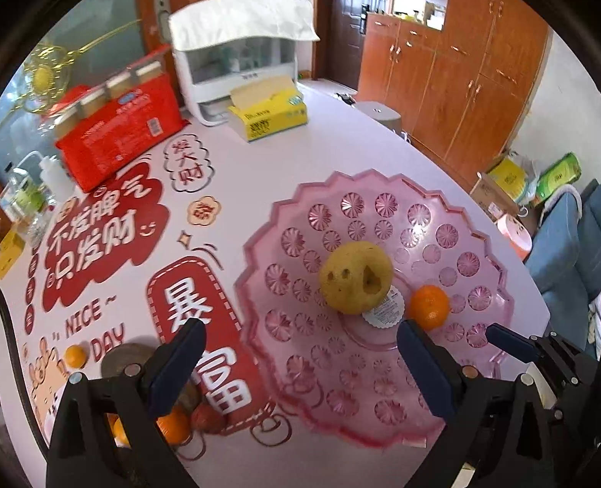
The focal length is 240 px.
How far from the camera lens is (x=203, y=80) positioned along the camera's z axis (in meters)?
0.345

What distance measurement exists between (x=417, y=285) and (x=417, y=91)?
1.771 m

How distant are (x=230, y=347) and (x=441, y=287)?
0.791 ft

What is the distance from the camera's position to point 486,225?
311 millimetres

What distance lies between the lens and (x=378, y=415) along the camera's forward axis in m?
0.138

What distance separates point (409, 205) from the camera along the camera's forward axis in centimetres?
25.8

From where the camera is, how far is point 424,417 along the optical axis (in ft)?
0.419

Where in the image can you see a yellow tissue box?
(269,111)

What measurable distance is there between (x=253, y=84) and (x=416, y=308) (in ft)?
1.503

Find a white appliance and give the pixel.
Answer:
(235,64)

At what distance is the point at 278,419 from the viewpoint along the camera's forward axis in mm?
176

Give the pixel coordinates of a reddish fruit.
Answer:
(209, 418)

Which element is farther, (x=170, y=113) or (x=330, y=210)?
(x=170, y=113)

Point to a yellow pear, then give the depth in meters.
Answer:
(355, 277), 0.194 meters

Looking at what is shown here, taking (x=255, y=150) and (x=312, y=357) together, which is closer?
(x=312, y=357)

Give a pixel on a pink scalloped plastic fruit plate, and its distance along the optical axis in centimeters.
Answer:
(377, 209), 26.5 centimeters

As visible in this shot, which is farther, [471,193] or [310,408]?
[471,193]

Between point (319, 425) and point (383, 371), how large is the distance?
94mm

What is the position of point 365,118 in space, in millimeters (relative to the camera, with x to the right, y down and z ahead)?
(149, -291, 473)

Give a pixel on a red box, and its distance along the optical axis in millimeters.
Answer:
(121, 122), 321 millimeters

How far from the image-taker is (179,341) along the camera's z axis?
83mm

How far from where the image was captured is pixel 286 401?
0.133 metres

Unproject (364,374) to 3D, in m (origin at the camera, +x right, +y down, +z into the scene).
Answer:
(0.058, 0.118, 0.184)
